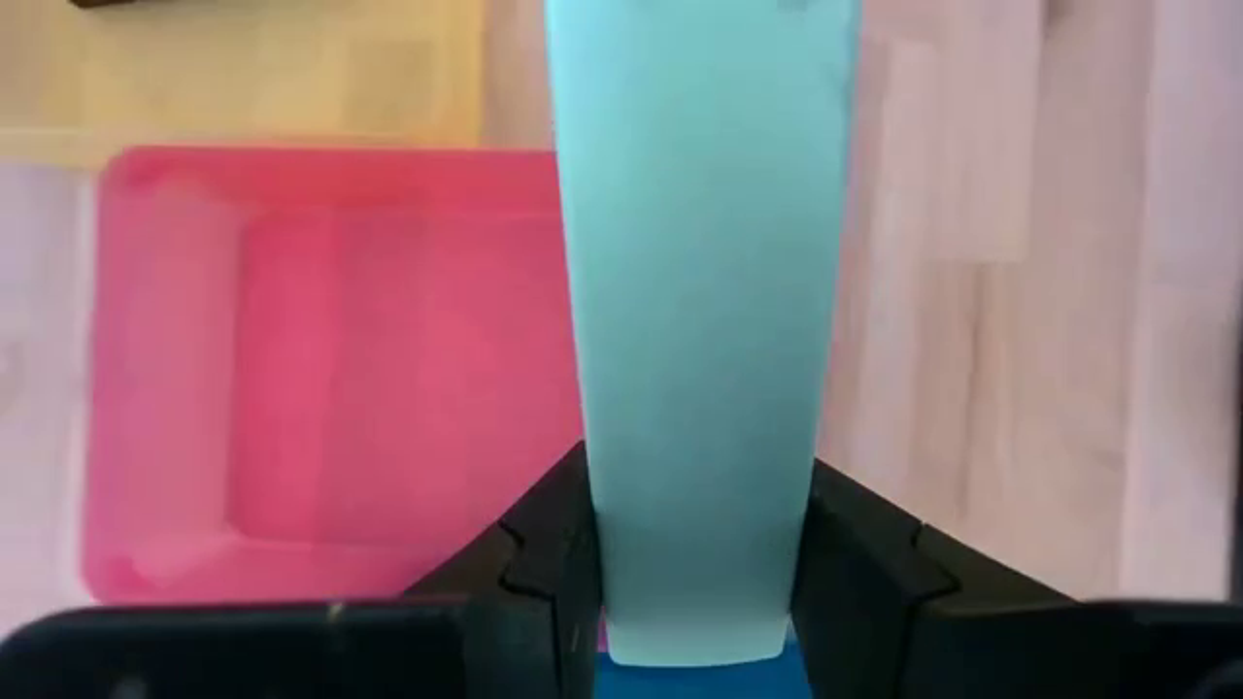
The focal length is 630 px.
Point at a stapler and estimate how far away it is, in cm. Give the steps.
Position in the image: (702, 309)
Endpoints: (577, 349), (828, 349)
Size in pixels = 828 - 577 = 251 px
Actual size ≈ 2.9 cm
Depth = focal length × actual size / size in pixels = 630 × 2.9 / 251 = 7.3 cm
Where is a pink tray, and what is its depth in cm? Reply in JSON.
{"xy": [292, 369], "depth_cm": 31.4}
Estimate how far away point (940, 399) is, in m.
0.288
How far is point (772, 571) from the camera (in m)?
0.091
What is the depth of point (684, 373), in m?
0.075
